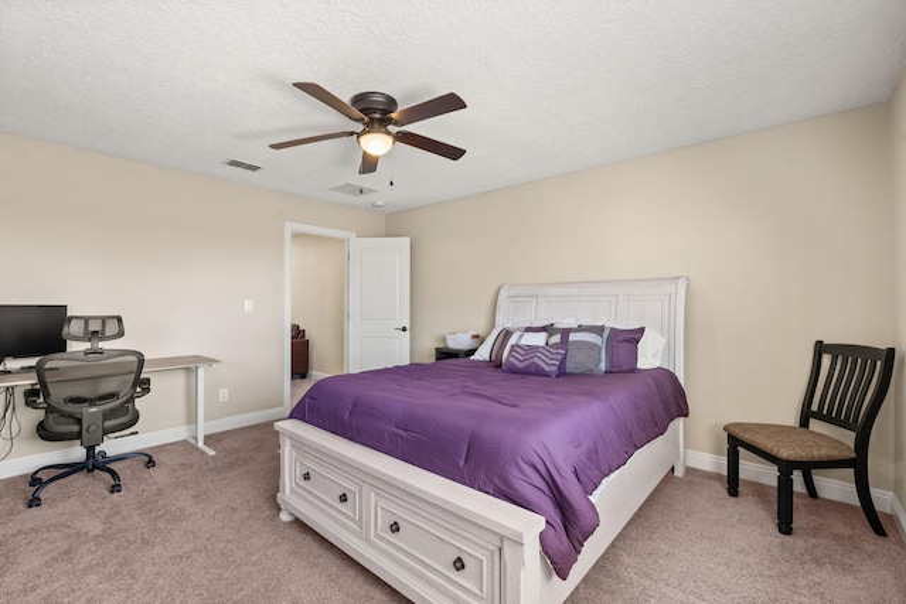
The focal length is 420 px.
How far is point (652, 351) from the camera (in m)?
3.188
